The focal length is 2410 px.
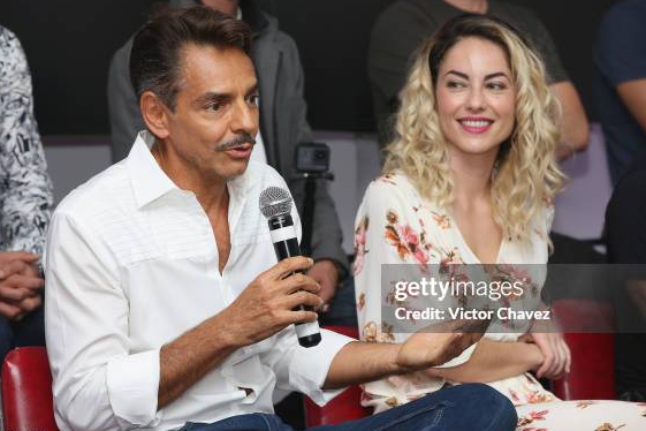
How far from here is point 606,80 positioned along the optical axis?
7457 millimetres

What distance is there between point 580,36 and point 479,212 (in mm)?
2844

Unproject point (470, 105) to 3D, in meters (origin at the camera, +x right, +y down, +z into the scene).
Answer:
(0.36, -0.27, 5.80)

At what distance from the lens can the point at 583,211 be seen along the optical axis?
8344mm

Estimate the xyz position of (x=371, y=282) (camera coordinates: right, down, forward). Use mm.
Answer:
(107, 148, 5303)

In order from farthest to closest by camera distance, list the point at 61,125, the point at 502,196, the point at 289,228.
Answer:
the point at 61,125, the point at 502,196, the point at 289,228

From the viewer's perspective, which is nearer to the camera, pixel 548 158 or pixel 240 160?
pixel 240 160

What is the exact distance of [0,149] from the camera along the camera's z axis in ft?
19.7

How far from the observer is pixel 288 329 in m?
4.90

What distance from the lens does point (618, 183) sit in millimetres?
5662

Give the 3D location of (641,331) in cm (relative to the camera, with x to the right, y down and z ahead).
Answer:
(76, 28, 573)

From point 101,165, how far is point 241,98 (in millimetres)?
2970

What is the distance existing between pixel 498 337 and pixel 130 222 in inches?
50.0

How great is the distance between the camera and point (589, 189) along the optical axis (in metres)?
8.33

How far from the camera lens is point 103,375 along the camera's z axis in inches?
167

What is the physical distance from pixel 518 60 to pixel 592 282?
637 millimetres

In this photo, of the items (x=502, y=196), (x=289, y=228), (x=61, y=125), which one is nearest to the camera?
(x=289, y=228)

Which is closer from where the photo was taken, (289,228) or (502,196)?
(289,228)

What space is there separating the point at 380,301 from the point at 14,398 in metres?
1.01

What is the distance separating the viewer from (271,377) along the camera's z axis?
4809mm

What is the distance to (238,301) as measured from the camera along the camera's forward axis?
4.27 m

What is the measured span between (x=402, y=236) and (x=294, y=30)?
8.29 feet

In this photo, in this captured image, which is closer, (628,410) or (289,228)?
(289,228)
